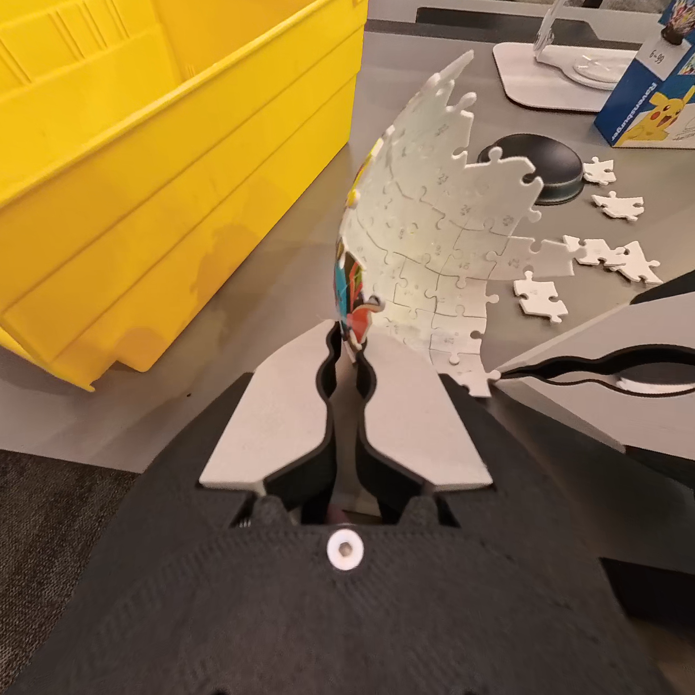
> Could you check which is nearer to the camera, the black dome stand at [556, 164] or the big yellow bin at [150, 150]?
big yellow bin
> What's the camera's distance to point [491, 250] in inches? Leave out the unit.
6.1
> How far does the blue puzzle box at [647, 94] lie from the point of view of this shot in inches? Leave out the unit.
9.6
> Give me the depth of point [427, 190]. Answer in inches. Leave out the unit.
5.4
> Tell me the distance between the camera and point [152, 329]. Answer in inches. Leave out the unit.
5.8
> which one closer to camera, point [175, 163] or the partly built puzzle ball shell at [425, 225]?
point [175, 163]
> How far away does point [609, 145] sit from the point where this was shot in inches? Leave out the unit.
10.9
